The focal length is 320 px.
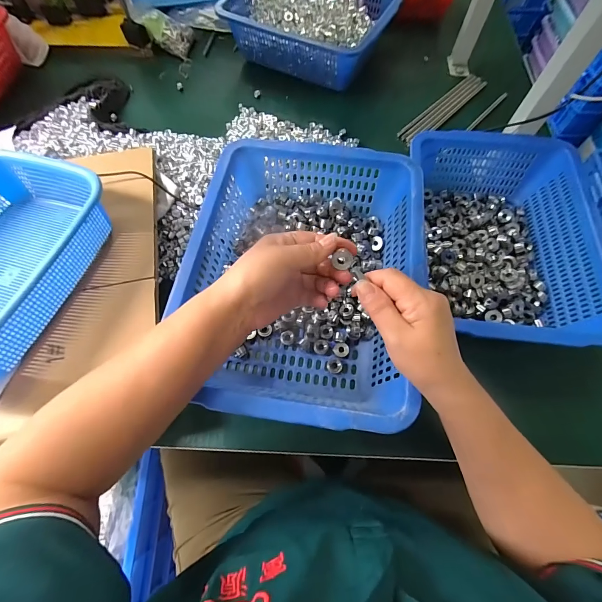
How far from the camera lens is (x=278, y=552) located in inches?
8.64

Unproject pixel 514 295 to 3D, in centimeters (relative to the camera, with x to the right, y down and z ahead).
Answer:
(28.3, -0.8, 42.3)

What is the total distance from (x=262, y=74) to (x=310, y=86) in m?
0.11

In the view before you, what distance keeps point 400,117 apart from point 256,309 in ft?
1.81

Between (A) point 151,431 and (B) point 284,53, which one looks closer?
(A) point 151,431

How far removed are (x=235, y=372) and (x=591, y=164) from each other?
5.483 feet

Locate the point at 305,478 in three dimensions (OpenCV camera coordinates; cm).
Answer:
(0.7, 32.1, 57.8)

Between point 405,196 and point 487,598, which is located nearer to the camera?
point 487,598

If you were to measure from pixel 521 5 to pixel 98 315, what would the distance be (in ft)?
7.63

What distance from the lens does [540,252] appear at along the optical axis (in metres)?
0.47

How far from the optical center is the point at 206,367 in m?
0.28

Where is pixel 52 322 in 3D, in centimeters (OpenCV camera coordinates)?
(-29.9, 2.6, 38.4)

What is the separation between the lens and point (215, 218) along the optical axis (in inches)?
16.26

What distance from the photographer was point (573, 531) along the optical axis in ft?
0.90

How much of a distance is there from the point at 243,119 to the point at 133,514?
2.656 feet

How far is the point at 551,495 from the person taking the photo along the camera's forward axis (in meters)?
0.28

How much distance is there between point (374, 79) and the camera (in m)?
0.69

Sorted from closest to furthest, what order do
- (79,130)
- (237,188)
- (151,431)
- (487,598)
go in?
(487,598), (151,431), (237,188), (79,130)

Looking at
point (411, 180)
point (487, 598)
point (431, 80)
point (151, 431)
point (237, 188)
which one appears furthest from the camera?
point (431, 80)

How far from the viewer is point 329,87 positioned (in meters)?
0.65

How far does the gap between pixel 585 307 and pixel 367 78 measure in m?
0.61

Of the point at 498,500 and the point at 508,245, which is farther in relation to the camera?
the point at 508,245

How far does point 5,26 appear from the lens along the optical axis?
621 millimetres
